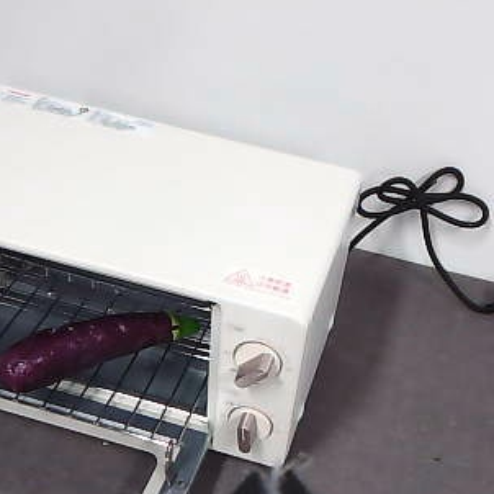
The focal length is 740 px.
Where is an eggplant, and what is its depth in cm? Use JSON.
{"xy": [84, 352], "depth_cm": 59.3}
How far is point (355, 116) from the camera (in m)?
0.801
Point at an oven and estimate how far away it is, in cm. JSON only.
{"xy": [115, 187], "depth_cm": 59.7}
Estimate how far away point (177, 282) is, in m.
0.520
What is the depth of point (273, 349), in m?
0.532
